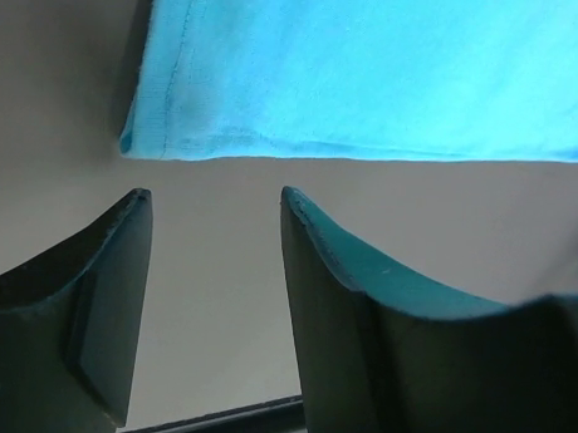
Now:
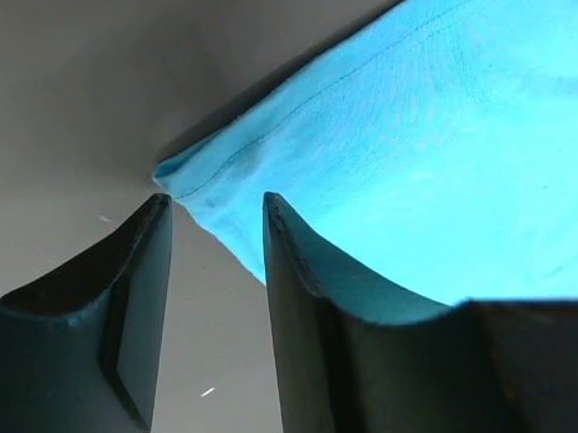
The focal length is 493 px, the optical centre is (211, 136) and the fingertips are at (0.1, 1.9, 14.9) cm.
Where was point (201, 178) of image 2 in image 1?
[159, 128]
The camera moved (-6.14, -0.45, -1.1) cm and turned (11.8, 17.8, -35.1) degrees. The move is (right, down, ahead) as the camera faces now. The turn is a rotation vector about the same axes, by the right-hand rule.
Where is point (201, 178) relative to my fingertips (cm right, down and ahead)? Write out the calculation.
In image 1: (159, 128)
Lens distortion: small
With the camera's turn undone = (159, 128) rotated by (-11.8, -17.8, 35.1) degrees = (-14, 148)
Disparity in x = -14 − 201 = -215 px
Pixels from centre = -14 − 211 = -225 px
Depth = (focal length × move right − pixels from centre × move ahead) ÷ disparity = (493 × (-6.14) − (-225) × (-1.1)) ÷ (-215) = (-3027.02 − 247.5) ÷ (-215) = -3274.52 ÷ (-215) = 15.2 cm
Right of the camera = (x − centre x) × depth ÷ focal length = (201 − 211) × 15.2 ÷ 493 = -0.3 cm
Down from the camera = (y − centre y) × depth ÷ focal length = (178 − 136) × 15.2 ÷ 493 = 1.3 cm
From the fingertips = (right, down, depth) − fingertips = (-0.3, 1.3, 15.2) − (0.1, 1.9, 14.9) = (-0.4, -0.6, 0.3) cm
Between the fingers? maybe
